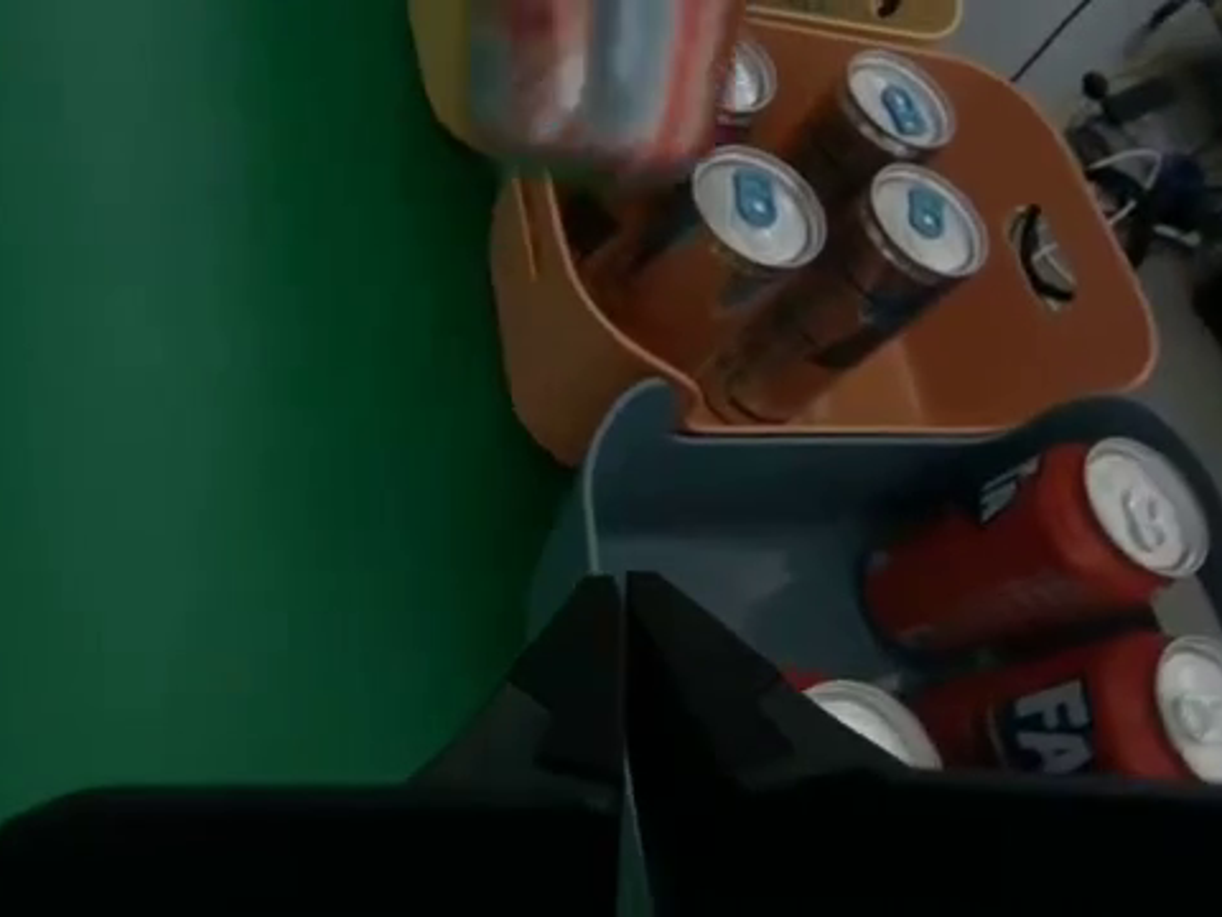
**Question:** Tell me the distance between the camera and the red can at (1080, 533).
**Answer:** approximately 0.299 meters

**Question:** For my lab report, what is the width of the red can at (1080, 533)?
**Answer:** approximately 0.065 meters

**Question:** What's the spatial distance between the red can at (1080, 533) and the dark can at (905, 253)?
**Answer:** approximately 0.121 meters

